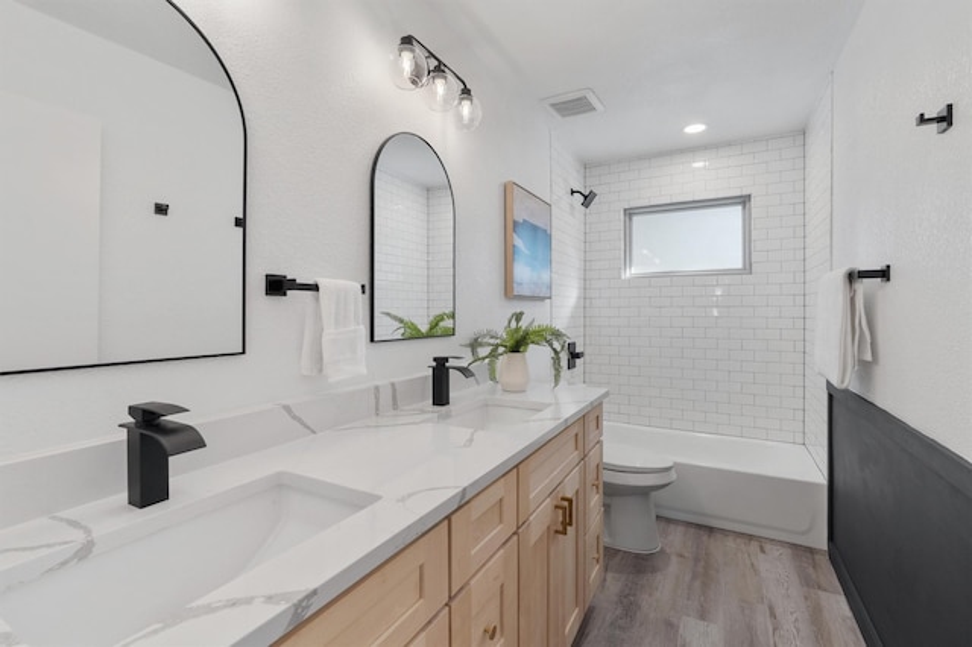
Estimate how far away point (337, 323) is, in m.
1.315
